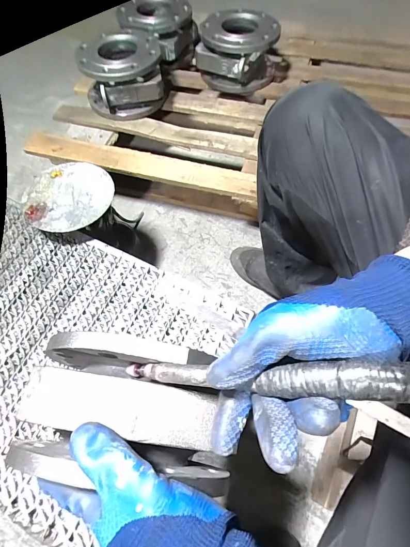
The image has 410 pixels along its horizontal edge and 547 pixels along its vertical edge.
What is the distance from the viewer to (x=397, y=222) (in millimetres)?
347

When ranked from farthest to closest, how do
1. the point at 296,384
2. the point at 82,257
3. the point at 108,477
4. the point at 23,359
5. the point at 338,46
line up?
the point at 338,46, the point at 82,257, the point at 23,359, the point at 108,477, the point at 296,384

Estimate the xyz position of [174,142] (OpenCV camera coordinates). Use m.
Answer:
(-0.080, -0.338, 0.819)

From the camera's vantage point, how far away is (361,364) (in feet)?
0.598

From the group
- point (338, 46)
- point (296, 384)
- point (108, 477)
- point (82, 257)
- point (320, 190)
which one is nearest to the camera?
point (296, 384)

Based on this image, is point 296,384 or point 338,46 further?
point 338,46

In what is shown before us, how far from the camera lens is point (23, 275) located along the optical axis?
0.559 meters

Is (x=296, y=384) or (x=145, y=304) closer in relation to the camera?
(x=296, y=384)

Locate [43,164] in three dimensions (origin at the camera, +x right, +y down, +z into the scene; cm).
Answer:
(-48.3, -32.6, 94.2)

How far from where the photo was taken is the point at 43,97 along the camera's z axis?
42.57 inches

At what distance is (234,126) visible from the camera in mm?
984

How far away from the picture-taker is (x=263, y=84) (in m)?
0.898

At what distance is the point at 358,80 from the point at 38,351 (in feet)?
3.579

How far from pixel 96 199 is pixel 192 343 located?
0.314 metres

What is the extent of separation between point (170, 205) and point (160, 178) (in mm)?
126

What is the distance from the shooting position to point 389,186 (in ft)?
1.121

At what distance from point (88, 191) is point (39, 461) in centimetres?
46.7

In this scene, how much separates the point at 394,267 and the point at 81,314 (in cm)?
46.2

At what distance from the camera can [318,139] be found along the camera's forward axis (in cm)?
37.0

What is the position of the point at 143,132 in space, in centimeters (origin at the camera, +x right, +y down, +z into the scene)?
(-15.7, -35.8, 80.3)

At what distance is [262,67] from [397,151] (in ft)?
2.297

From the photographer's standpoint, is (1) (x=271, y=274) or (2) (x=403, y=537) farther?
(1) (x=271, y=274)

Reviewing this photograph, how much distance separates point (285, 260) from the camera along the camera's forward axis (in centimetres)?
55.8
